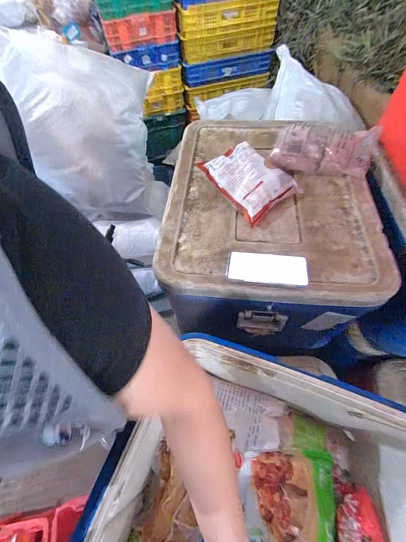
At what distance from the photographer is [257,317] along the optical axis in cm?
61.1

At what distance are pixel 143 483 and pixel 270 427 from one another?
292mm

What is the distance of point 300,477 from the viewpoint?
1.550ft

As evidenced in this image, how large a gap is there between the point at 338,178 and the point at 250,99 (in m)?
1.023

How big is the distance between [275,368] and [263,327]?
0.204 meters

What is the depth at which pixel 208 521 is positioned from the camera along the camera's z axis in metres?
0.300

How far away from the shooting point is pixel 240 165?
0.626 metres

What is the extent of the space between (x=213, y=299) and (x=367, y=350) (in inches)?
23.73

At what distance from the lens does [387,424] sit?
41.4 centimetres

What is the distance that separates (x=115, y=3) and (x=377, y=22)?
1377 mm

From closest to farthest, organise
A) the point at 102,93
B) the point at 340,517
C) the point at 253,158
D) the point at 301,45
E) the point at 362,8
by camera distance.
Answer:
1. the point at 340,517
2. the point at 253,158
3. the point at 102,93
4. the point at 362,8
5. the point at 301,45

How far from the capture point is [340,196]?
657mm

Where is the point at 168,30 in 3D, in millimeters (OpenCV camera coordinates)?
(-196, -1379, 1421)

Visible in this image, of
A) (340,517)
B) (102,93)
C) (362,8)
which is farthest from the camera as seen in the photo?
(362,8)

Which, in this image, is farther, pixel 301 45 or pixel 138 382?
pixel 301 45

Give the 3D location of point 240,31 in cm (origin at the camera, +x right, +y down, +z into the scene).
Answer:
(24.1, -153.4, 158.6)

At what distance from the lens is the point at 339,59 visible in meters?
1.379

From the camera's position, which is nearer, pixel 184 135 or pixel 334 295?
pixel 334 295

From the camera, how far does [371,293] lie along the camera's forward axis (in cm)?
49.2

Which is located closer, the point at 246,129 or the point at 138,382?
the point at 138,382

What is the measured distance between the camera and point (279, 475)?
0.471m

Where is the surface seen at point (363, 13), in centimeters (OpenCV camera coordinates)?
(87.3, -139.5, 134.4)

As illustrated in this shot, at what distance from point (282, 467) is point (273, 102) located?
1432mm
